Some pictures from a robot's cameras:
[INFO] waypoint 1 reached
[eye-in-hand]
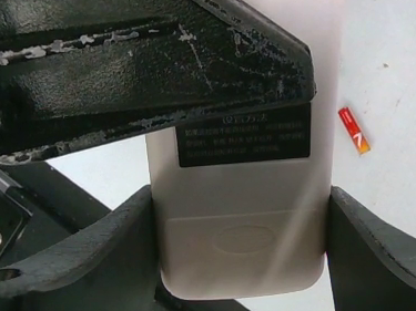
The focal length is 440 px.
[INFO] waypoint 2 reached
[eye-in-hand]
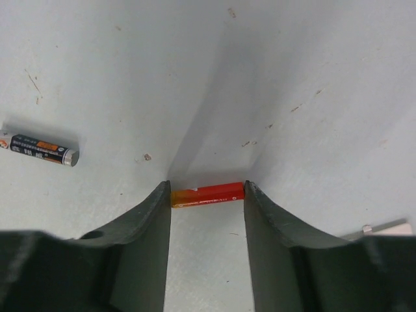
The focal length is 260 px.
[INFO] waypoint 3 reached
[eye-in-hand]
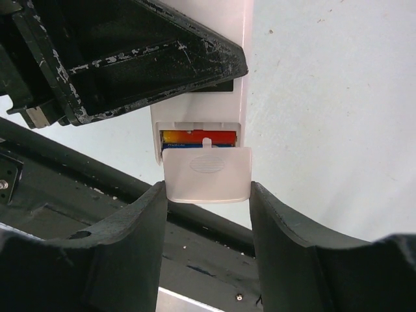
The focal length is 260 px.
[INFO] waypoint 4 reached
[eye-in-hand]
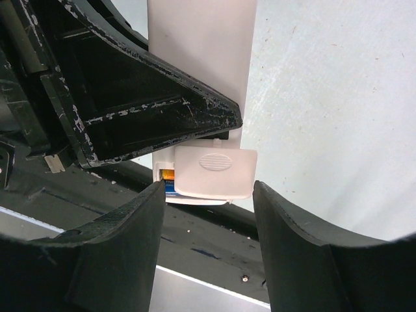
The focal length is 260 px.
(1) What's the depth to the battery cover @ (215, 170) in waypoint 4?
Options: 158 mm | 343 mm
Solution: 158 mm
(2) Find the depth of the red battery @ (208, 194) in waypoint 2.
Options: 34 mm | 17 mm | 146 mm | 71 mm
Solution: 146 mm
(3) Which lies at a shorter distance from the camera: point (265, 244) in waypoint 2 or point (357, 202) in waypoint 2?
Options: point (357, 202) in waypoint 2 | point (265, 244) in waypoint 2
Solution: point (265, 244) in waypoint 2
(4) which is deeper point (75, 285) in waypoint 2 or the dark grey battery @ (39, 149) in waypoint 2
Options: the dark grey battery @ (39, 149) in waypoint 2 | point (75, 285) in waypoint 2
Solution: the dark grey battery @ (39, 149) in waypoint 2
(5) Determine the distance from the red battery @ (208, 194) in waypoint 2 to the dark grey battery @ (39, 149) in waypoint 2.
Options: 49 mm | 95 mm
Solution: 95 mm
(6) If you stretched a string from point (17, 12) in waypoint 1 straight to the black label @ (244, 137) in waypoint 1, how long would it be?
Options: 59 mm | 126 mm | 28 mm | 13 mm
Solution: 59 mm
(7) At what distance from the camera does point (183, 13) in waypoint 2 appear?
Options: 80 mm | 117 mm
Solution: 117 mm
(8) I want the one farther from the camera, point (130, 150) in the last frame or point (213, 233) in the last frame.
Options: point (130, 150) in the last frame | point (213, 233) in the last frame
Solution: point (213, 233) in the last frame
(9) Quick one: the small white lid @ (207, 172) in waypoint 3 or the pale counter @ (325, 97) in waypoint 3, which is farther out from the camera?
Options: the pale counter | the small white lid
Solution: the pale counter
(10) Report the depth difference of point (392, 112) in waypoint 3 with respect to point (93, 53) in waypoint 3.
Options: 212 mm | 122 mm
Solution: 212 mm
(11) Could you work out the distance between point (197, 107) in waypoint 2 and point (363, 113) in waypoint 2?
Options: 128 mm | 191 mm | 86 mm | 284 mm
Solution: 86 mm
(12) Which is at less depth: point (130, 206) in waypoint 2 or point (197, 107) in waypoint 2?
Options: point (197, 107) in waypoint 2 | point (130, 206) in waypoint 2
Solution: point (197, 107) in waypoint 2
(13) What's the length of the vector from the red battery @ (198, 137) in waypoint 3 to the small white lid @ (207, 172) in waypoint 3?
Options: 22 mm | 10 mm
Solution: 22 mm
